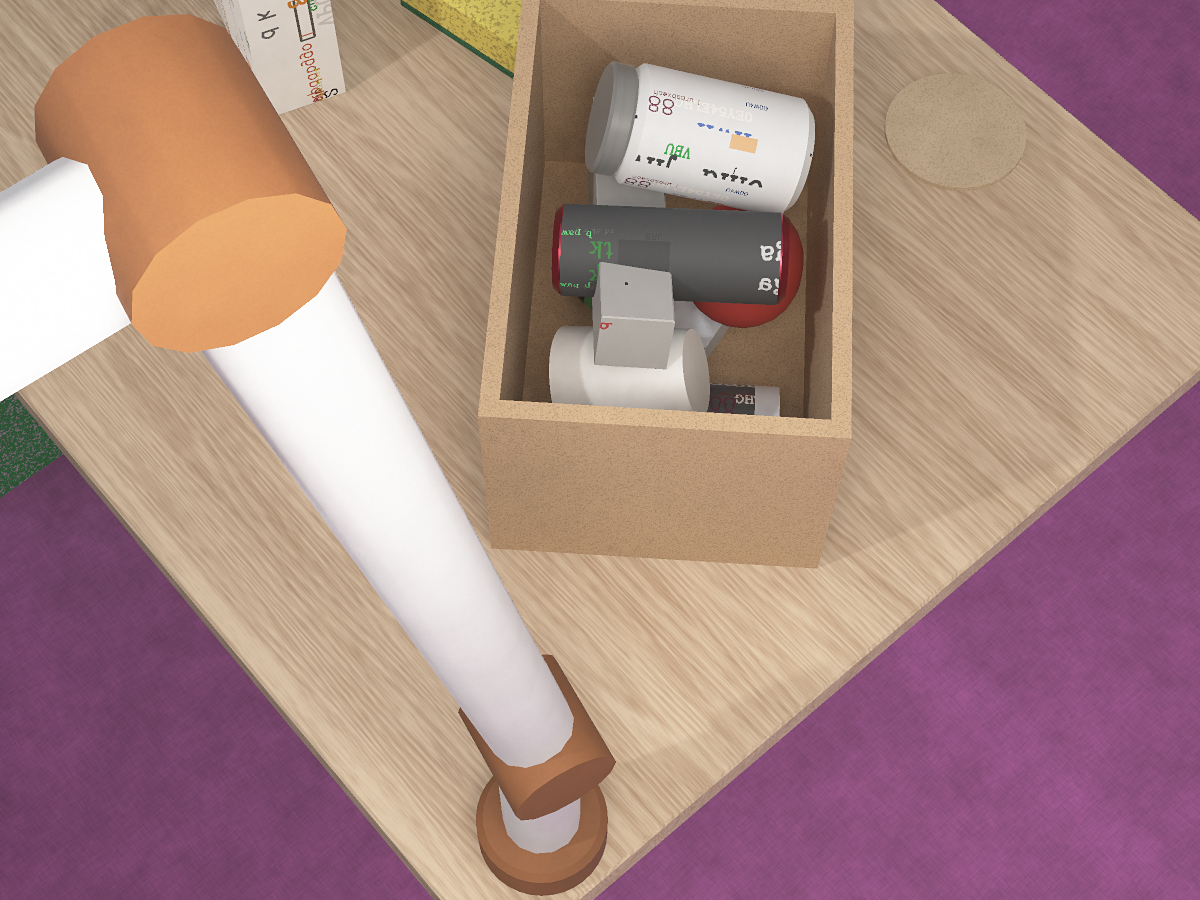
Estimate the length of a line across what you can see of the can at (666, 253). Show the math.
True span: about 13.3 cm
Endpoints: (552, 249), (788, 259)
Span in the image = sqrt((788 - 552)^2 + (259 - 249)^2) = 236 px
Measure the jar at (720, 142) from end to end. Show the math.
True span: about 13.1 cm
Endpoints: (590, 113), (810, 162)
Span in the image = sqrt((810 - 590)^2 + (162 - 113)^2) = 225 px
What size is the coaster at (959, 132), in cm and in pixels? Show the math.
True span: about 9.6 cm
Endpoints: (888, 109), (1022, 154)
Span in the image = sqrt((1022 - 888)^2 + (154 - 109)^2) = 141 px
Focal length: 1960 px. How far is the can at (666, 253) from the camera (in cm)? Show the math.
Distance from the camera = focal length * true span / span in the image = 1960 * 13.3 / 236 = 110.5 cm
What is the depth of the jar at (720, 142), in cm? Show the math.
Distance from the camera = focal length * true span / span in the image = 1960 * 13.1 / 225 = 114.1 cm
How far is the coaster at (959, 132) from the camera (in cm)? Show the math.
Distance from the camera = focal length * true span / span in the image = 1960 * 9.6 / 141 = 133.4 cm
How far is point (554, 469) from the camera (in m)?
1.099
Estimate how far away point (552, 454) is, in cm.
108.3
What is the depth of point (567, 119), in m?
1.287
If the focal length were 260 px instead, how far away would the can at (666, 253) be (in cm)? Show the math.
Distance from the camera = focal length * true span / span in the image = 260 * 13.3 / 236 = 14.7 cm
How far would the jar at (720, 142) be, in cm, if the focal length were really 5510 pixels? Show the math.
Distance from the camera = focal length * true span / span in the image = 5510 * 13.1 / 225 = 320.8 cm
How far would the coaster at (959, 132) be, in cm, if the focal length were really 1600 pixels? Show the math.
Distance from the camera = focal length * true span / span in the image = 1600 * 9.6 / 141 = 108.9 cm
